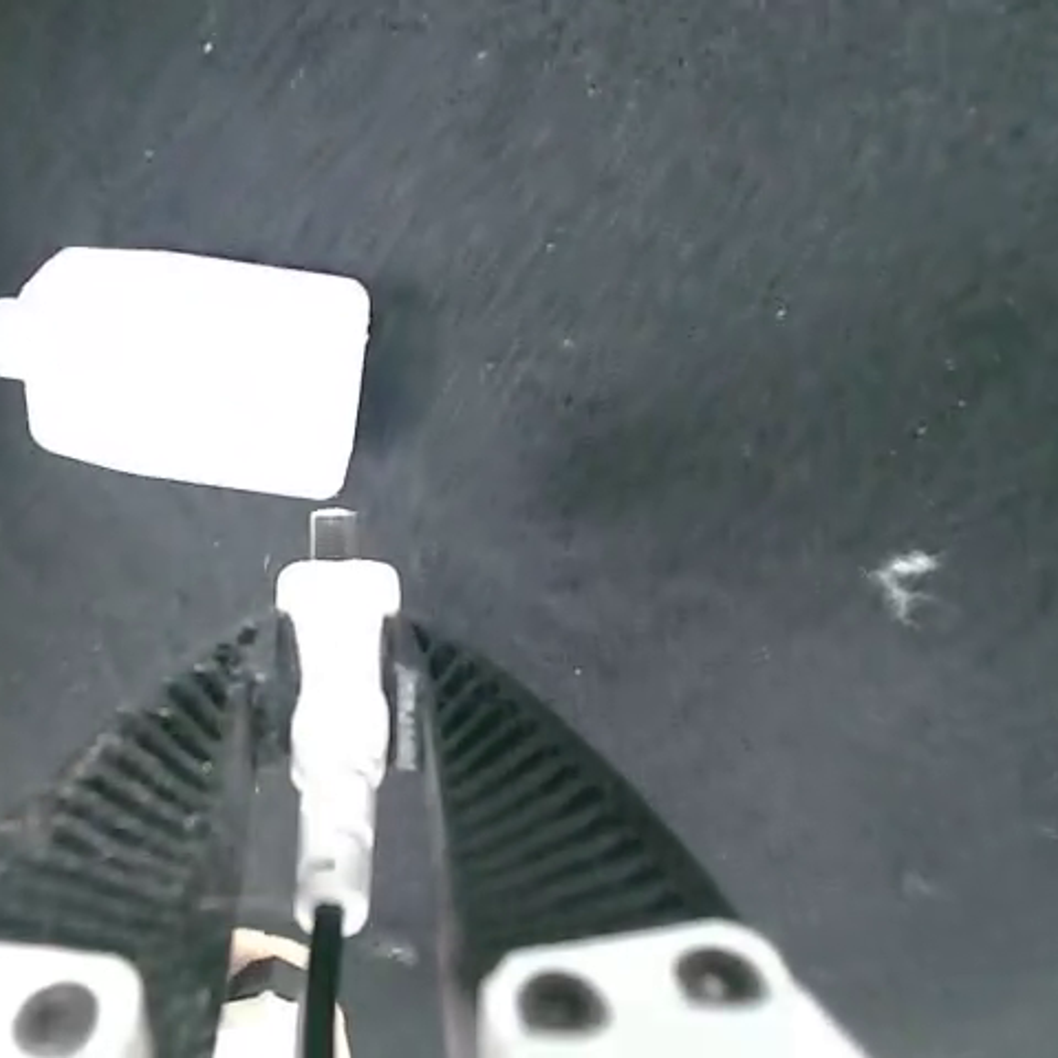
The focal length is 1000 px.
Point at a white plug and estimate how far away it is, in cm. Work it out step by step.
Location: (164, 364)
Opposite edges: (156, 477), (188, 255)
Span in pixels = sqrt((188 - 156)^2 + (477 - 255)^2) = 224 px
True span ≈ 3.3 cm
Depth = focal length * true span / span in pixels = 1000 * 3.3 / 224 = 14.7 cm
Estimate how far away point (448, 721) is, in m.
0.11
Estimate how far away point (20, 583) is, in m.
0.19
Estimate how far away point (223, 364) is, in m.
0.14
